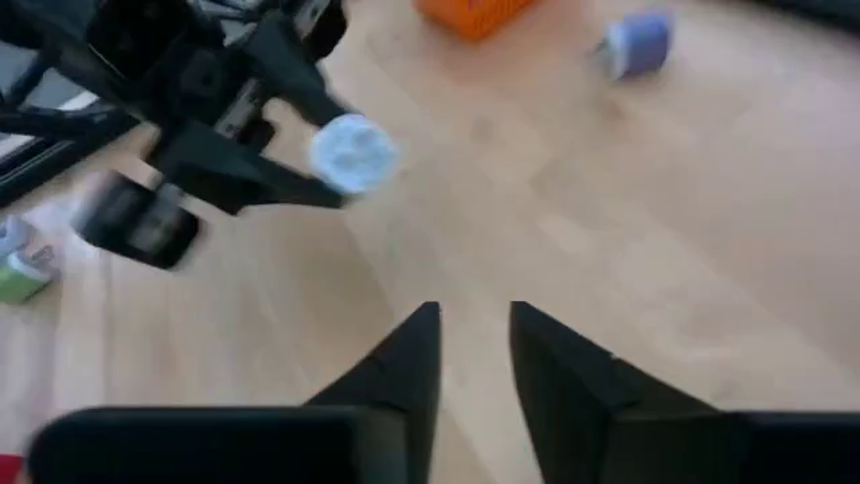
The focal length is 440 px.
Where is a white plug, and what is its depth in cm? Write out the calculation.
Location: (354, 152)
Edge pixels: (324, 127), (380, 183)
Size in the image = sqrt((380 - 324)^2 + (183 - 127)^2) = 79 px
Actual size ≈ 3.4 cm
Distance = focal length * actual size / size in the image = 440 * 3.4 / 79 = 18.9 cm
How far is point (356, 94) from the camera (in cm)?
38.4
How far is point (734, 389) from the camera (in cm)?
17.3
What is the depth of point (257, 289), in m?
0.289
